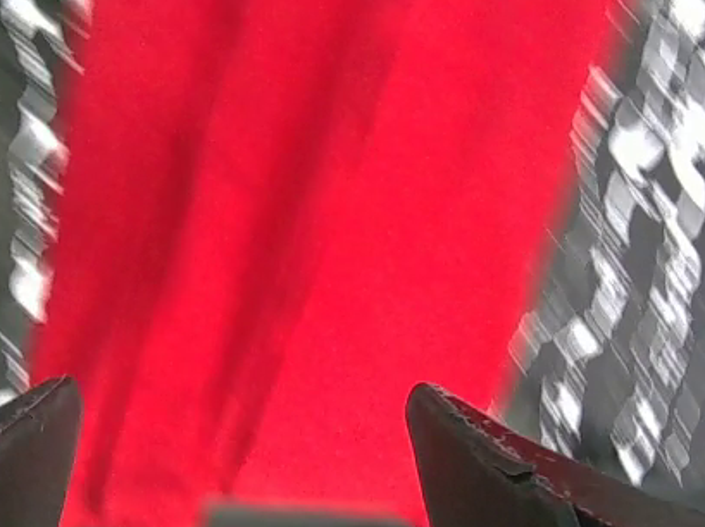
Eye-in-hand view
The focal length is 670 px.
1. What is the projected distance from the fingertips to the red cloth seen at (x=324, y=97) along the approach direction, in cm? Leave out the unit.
17.1
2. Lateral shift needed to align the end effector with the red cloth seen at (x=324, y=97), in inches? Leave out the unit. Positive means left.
-1.2
